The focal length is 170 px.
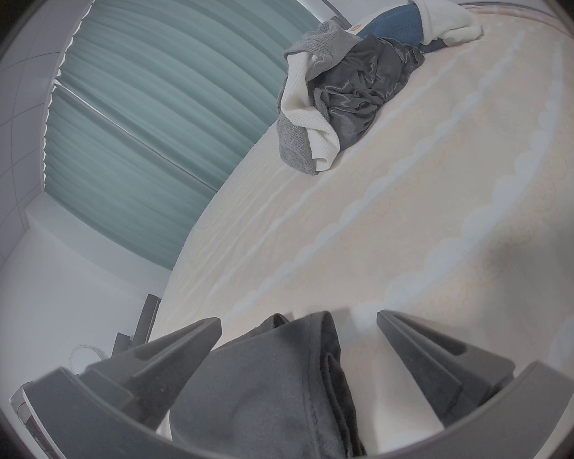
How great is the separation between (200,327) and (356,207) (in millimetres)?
139

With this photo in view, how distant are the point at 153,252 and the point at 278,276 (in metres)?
2.64

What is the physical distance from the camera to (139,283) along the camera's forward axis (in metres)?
1.83

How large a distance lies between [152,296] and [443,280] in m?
2.79

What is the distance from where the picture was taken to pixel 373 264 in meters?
0.10

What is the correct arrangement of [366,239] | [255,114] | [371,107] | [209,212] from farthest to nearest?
[255,114], [209,212], [371,107], [366,239]

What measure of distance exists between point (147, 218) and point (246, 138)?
1496 millimetres

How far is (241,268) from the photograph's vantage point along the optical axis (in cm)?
24.5

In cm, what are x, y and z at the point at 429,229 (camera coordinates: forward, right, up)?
(8.2, 8.4, 0.0)

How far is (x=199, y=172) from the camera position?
149.1 centimetres

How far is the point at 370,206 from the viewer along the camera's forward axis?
4.99 inches

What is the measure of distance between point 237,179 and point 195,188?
1.11 m

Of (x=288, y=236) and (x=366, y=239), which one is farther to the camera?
(x=288, y=236)

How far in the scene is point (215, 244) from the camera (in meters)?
0.44

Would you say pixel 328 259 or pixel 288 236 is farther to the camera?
pixel 288 236

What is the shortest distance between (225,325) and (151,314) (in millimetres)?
2502

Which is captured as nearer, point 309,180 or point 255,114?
point 309,180

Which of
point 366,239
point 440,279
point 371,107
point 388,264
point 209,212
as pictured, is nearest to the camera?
point 440,279

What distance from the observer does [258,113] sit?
1232 millimetres

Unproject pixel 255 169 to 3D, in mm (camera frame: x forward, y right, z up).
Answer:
(540, -102, 196)

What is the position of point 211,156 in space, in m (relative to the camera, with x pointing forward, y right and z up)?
(1.410, -0.678, 0.660)

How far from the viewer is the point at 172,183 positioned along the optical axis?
1.50m

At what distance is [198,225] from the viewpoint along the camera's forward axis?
1113 millimetres
